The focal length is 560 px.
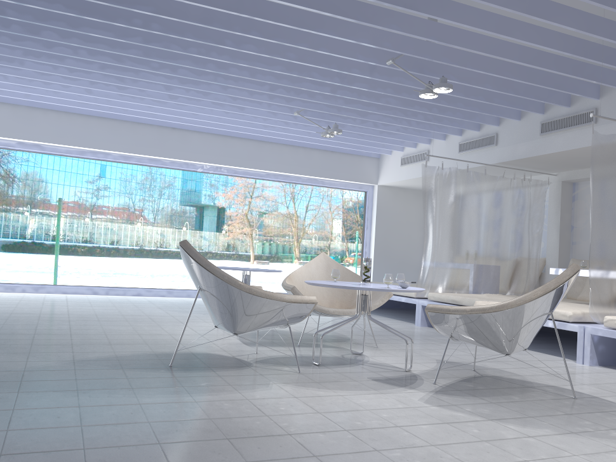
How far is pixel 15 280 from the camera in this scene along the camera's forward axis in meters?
8.85

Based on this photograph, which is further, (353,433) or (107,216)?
(107,216)

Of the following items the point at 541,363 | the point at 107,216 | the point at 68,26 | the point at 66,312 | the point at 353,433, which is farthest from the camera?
the point at 107,216

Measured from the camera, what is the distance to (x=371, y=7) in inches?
165

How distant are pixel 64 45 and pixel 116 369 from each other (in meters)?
3.51

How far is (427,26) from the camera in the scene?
4.39 m

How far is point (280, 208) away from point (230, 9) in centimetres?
667

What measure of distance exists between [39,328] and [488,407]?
11.4 ft

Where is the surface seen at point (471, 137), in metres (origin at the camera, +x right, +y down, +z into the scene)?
(2.14, -1.22, 7.38)

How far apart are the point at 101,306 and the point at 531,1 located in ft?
17.0

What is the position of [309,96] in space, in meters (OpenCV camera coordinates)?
(0.02, -1.50, 6.28)

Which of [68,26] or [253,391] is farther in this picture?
[68,26]

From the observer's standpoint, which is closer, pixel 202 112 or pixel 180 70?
pixel 180 70

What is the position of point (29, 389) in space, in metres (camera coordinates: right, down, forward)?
(-1.30, 0.74, 2.62)

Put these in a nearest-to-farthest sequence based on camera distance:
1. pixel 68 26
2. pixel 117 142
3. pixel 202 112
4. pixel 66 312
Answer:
pixel 68 26 → pixel 66 312 → pixel 202 112 → pixel 117 142

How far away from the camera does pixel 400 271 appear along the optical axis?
31.6 feet

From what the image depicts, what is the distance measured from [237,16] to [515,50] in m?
2.33

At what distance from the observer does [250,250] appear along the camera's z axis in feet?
34.2

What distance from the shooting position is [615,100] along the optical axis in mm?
5477

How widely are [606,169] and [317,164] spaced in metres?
5.08

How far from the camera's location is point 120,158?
7955mm

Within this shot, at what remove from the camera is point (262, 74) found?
18.7 feet

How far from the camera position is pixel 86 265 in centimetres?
927
